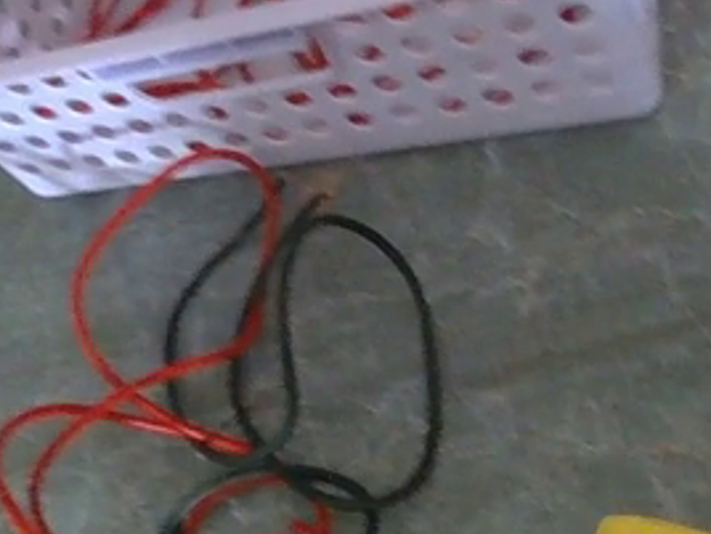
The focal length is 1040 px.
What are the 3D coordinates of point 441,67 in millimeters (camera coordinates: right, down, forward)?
(24, -58, 297)

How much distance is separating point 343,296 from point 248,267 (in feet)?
0.13

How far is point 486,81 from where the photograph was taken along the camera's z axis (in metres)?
0.30

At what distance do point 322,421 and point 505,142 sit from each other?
0.343ft

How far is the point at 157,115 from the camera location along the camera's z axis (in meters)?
0.34

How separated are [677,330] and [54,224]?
23.2cm

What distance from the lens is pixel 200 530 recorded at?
302mm

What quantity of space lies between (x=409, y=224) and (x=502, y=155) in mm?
36

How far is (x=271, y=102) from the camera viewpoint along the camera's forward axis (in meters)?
0.32

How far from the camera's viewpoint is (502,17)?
27.4cm

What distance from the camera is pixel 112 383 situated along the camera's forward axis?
1.075ft

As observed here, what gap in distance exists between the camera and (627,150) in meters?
0.31

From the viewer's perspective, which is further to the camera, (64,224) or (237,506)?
(64,224)

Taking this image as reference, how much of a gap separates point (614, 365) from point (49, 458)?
0.583 ft

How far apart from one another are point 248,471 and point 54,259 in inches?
5.20

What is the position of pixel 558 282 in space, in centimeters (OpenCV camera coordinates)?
(5.7, 0.4, 29.8)

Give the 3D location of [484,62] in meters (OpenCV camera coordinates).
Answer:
(0.036, -0.059, 0.296)

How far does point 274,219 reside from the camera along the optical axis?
346 millimetres

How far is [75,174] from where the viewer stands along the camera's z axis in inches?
14.78
